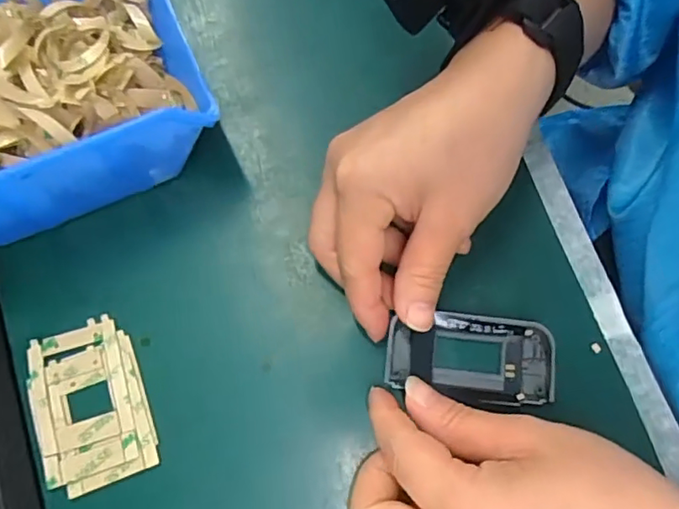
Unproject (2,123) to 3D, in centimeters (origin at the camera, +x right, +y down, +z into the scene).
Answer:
(-14.6, -5.7, 24.8)

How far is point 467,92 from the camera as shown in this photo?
0.218 meters

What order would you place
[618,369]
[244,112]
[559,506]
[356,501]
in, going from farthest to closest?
[244,112] → [618,369] → [356,501] → [559,506]

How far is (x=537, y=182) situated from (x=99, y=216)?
0.725 ft

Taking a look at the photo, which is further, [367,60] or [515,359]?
[367,60]

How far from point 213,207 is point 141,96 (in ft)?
0.212

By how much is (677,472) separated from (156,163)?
275mm

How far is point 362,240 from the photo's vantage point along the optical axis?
0.740 feet

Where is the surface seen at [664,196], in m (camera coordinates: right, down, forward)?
(0.144, -0.026, 0.241)

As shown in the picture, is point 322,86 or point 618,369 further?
point 322,86

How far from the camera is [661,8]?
259 millimetres

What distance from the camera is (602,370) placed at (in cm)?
25.4

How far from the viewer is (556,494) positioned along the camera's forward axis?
0.180m

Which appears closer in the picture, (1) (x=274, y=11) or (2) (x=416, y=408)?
(2) (x=416, y=408)

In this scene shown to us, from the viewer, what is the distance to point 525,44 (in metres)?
0.222

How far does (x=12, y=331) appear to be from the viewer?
263mm

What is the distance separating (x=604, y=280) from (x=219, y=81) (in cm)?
22.5

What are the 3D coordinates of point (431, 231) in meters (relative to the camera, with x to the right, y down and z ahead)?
(0.038, -0.010, 0.229)

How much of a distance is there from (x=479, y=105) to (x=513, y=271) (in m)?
0.091

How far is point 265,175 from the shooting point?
29.0cm

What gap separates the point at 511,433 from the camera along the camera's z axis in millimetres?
206

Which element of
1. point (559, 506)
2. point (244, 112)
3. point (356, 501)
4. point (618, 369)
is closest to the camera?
point (559, 506)

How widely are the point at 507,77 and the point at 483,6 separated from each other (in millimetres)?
36
